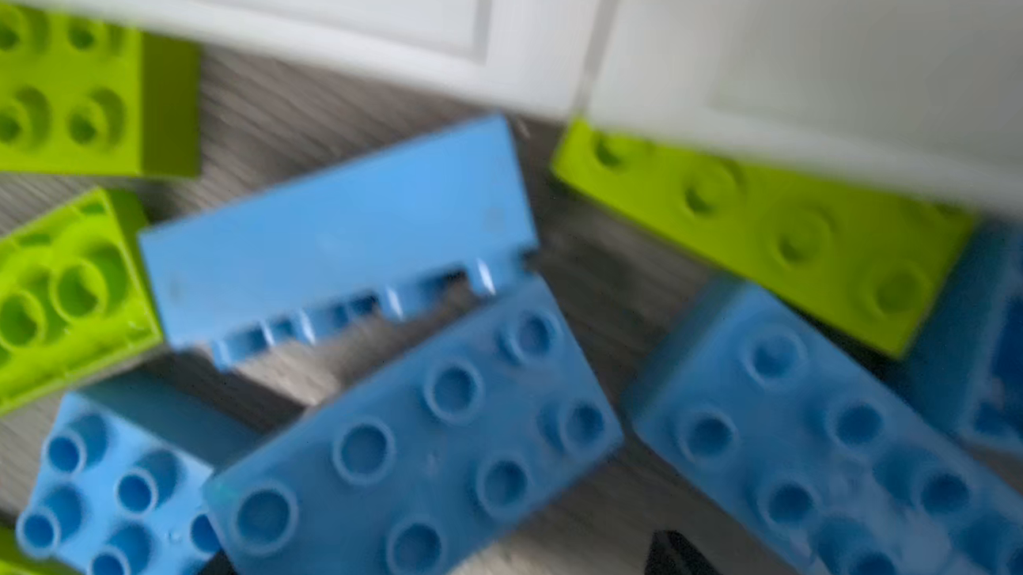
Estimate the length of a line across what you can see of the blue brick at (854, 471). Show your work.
True size ≈ 3.1 cm
Edges: (784, 559), (907, 407)
Apparent size = √((907 - 784)² + (559 - 407)²) = 196 px
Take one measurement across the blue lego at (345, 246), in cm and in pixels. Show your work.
True size ≈ 6.3 cm
Edges: (156, 301), (525, 196)
Apparent size = √((525 - 156)² + (301 - 196)²) = 384 px
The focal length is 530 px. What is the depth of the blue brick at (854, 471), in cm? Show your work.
Distance = focal length · true size / apparent size = 530 · 3.1 / 196 = 8.4 cm
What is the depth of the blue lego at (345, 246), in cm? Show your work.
Distance = focal length · true size / apparent size = 530 · 6.3 / 384 = 8.7 cm
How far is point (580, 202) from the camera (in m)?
0.108
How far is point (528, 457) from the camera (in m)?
0.088
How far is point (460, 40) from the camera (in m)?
0.077
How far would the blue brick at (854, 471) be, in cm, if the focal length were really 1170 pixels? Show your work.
Distance = focal length · true size / apparent size = 1170 · 3.1 / 196 = 18.5 cm
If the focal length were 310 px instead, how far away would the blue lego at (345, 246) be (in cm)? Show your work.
Distance = focal length · true size / apparent size = 310 · 6.3 / 384 = 5.1 cm
